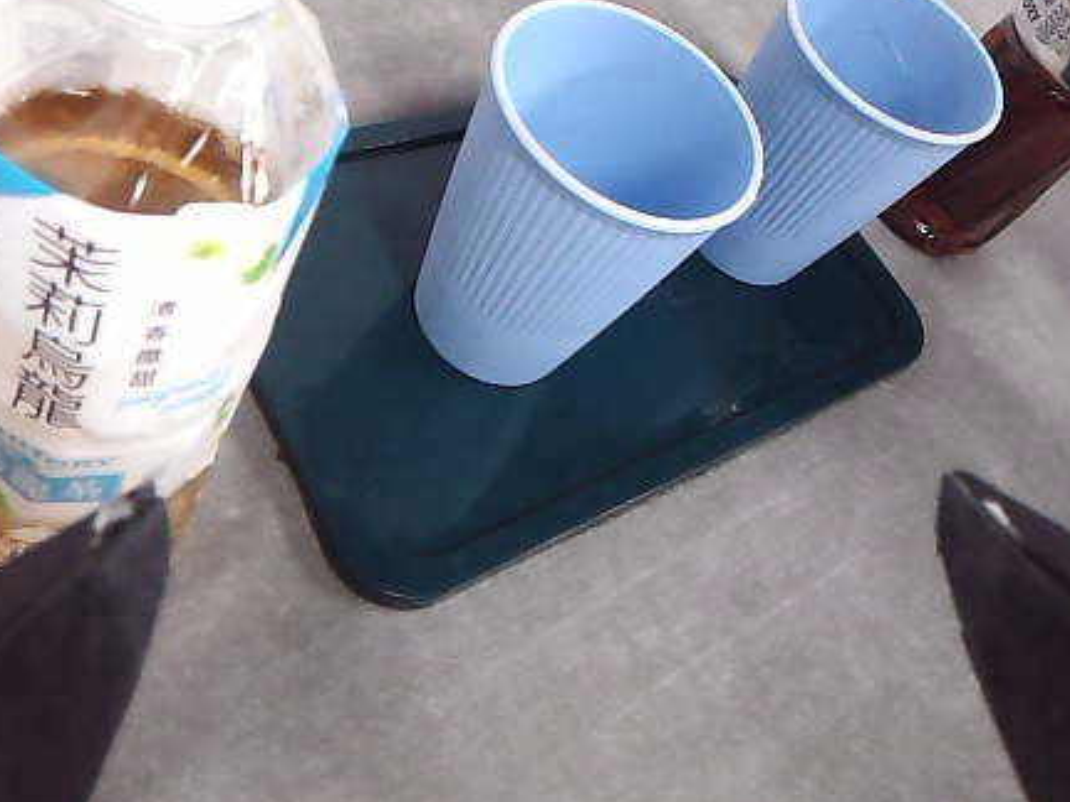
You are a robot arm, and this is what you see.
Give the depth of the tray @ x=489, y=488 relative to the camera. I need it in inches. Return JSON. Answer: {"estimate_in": 13.6}
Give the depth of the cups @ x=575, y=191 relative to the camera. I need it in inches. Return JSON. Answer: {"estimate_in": 11.2}
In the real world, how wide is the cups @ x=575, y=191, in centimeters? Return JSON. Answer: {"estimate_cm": 7.3}
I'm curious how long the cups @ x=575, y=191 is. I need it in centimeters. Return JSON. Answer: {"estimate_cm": 12.0}
